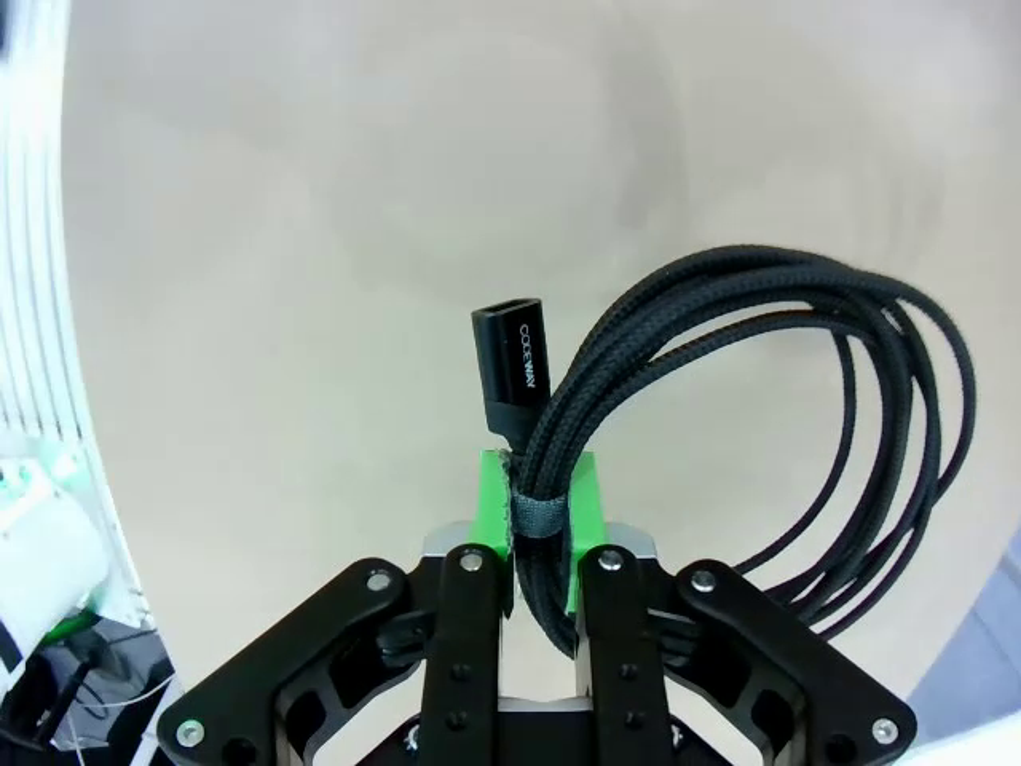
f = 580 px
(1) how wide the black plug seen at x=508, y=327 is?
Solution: 1.5 centimeters
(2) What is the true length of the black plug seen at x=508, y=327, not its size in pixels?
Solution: 3.5 centimeters
